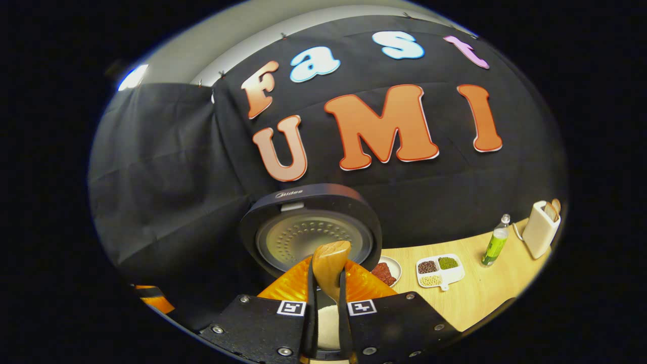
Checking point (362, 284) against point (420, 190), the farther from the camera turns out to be point (420, 190).
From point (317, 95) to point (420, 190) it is 62.5 cm.
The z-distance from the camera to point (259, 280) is 94.1 cm.
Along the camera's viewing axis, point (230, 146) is 92.9 cm out.
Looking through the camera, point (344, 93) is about 55.9 cm away.
